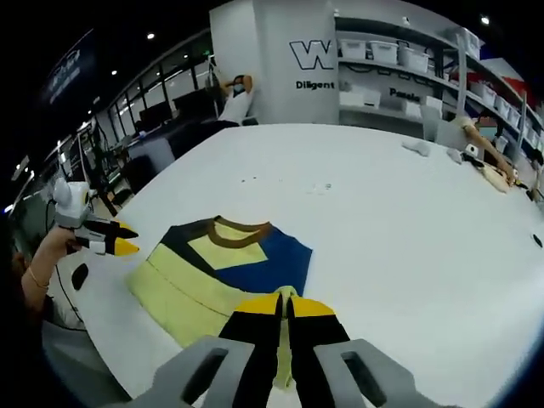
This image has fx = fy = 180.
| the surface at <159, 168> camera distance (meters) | 1.9 |
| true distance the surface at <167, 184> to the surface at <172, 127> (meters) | 1.9 |
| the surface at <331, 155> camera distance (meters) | 0.6 |
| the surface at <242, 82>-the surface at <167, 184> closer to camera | surface at <167, 184> |
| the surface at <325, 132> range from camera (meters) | 0.7 |
